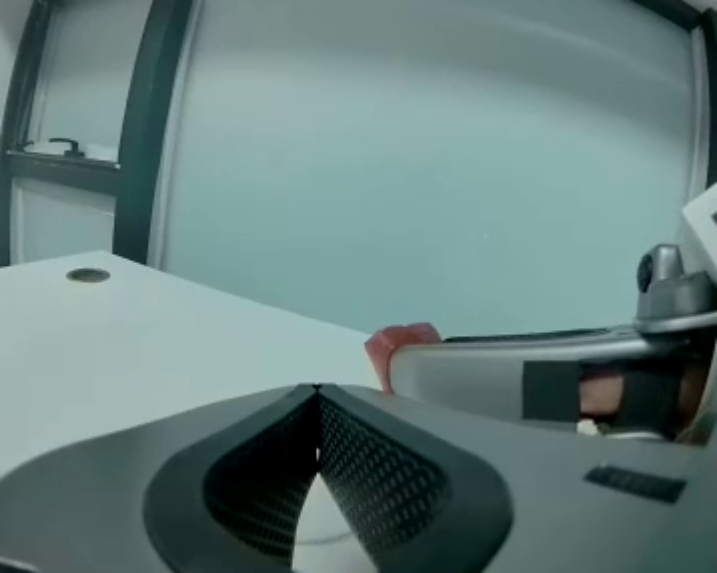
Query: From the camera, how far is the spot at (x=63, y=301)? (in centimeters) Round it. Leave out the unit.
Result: 29
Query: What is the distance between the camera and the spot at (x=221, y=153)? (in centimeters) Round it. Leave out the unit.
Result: 74
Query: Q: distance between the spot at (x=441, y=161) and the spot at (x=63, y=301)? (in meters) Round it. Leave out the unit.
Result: 0.79
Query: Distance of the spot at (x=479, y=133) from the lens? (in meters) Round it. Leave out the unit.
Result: 0.67
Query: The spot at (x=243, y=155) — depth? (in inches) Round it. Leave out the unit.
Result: 29
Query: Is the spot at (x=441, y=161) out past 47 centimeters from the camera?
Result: yes
